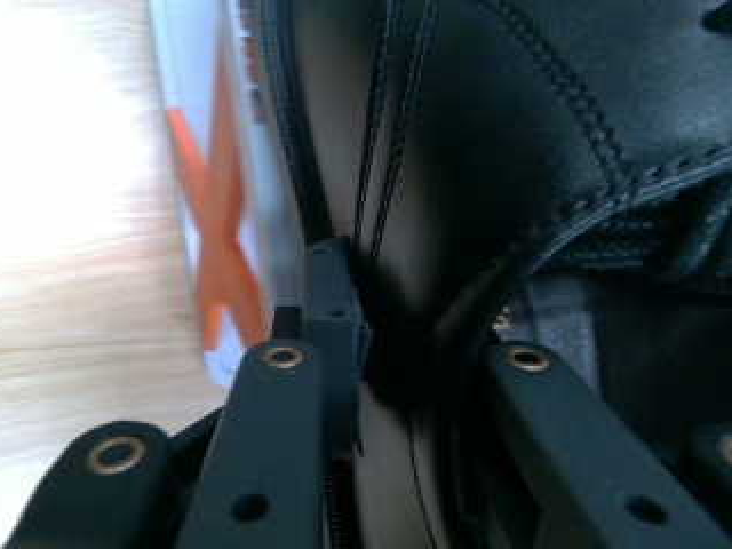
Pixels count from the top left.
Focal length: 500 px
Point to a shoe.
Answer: <582, 138>
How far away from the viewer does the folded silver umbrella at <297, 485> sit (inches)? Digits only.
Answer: Not in this picture.
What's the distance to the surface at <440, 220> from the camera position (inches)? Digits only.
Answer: 3.1
